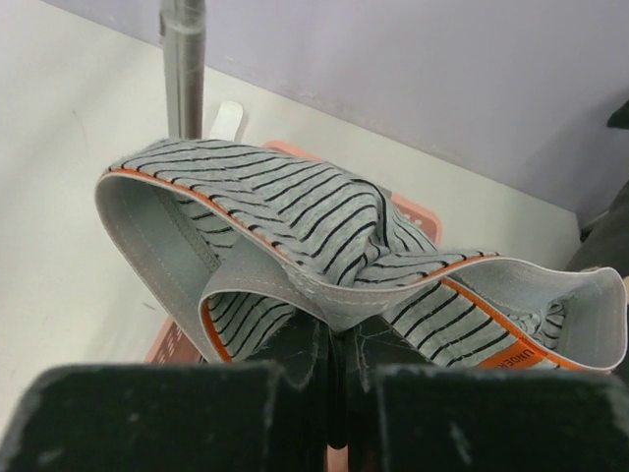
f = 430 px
Question: I want the one farther from the camera, the spot at pixel (447, 313) or the spot at pixel (72, 157). Answer in a sentence.
Answer: The spot at pixel (72, 157) is the farther one.

Question: closest to cam between the spot at pixel (225, 196) and the spot at pixel (598, 55)? Answer in a sentence.
Answer: The spot at pixel (225, 196) is nearer the lens.

Question: How far does the camera sit from the spot at pixel (620, 48)? No need to be exact. Answer in a sentence.
Answer: It's 44 centimetres away.

